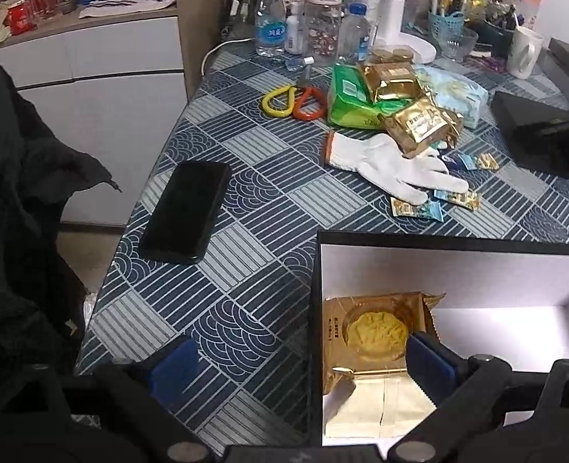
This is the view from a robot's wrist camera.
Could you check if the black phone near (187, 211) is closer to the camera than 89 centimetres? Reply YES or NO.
YES
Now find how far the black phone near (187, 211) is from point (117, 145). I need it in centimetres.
around 70.4 centimetres
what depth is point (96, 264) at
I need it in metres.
around 1.289 metres
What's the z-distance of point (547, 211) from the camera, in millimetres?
around 487 millimetres
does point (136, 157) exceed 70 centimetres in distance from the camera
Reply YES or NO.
YES
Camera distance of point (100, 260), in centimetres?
around 130.1 centimetres
